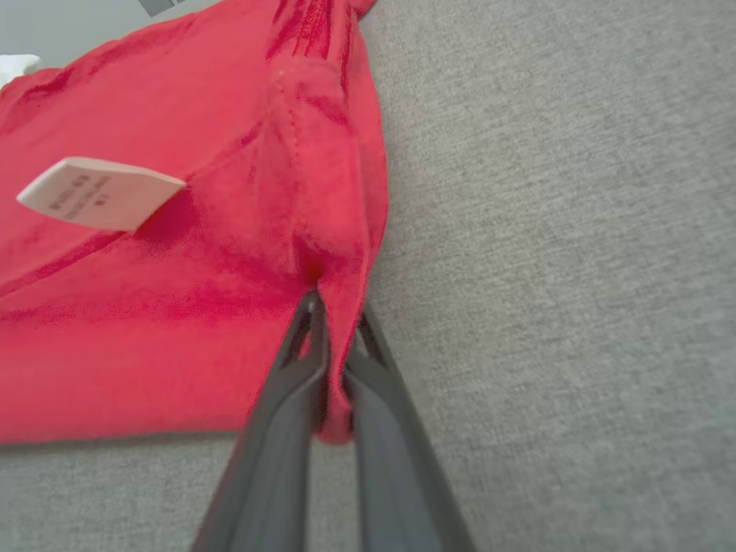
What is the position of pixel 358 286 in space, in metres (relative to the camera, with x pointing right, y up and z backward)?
(-0.002, -0.002, -0.099)

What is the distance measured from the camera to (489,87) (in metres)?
0.150

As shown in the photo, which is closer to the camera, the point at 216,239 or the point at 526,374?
the point at 526,374

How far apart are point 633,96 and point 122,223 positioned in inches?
6.34

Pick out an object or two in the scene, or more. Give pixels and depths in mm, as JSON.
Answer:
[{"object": "red shirt", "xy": [105, 350], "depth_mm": 134}]

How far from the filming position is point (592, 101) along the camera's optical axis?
0.447ft

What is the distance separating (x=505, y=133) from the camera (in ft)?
0.455

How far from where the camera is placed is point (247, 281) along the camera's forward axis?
0.132 m

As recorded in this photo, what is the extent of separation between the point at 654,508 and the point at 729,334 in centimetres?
4.0

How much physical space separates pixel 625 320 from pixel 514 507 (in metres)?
0.049

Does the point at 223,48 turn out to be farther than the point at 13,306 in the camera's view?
Yes

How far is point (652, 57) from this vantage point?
0.139 meters

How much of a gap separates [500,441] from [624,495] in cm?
2.4

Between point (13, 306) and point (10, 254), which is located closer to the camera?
point (13, 306)

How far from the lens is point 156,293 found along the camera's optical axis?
140 millimetres

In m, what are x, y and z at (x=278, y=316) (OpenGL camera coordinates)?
(-0.026, -0.012, -0.124)

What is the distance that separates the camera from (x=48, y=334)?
0.145 meters

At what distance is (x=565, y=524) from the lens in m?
0.092
